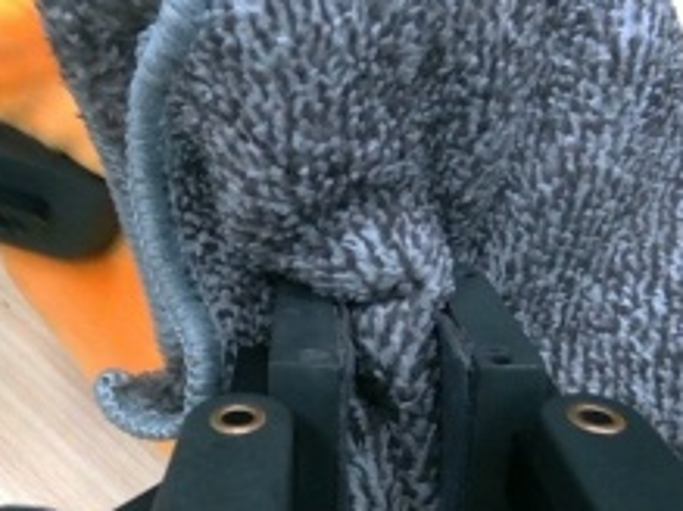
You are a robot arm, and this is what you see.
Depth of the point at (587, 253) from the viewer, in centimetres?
10.6 cm.
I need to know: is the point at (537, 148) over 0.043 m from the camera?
Yes.
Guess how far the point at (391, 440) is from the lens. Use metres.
0.085 m.
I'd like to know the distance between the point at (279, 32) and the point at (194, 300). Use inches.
1.4 in.
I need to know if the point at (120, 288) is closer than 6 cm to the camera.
No.
